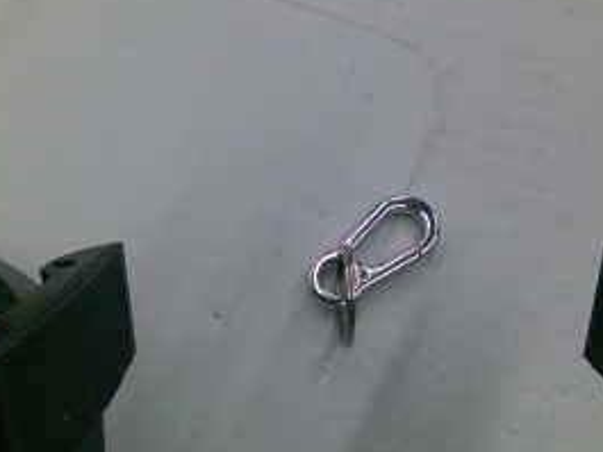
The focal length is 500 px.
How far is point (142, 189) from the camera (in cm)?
17.4
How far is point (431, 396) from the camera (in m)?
0.147
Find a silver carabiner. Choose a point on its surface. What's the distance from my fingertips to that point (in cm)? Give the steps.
Where the fingertips would meet: pixel (351, 271), depth ≈ 11.4 cm
Silver carabiner: pixel (358, 275), depth ≈ 15.9 cm
Forward = object depth - fingertip depth = 15.9 - 11.4 = 4.5 cm
Right of the fingertips ≈ 0.6 cm
Down from the fingertips ≈ 0.5 cm
Straight-line distance = √(forward² + right² + down²) = √(4.5² + 0.6² + 0.5²) = 4.6 cm
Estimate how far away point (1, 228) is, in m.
0.170
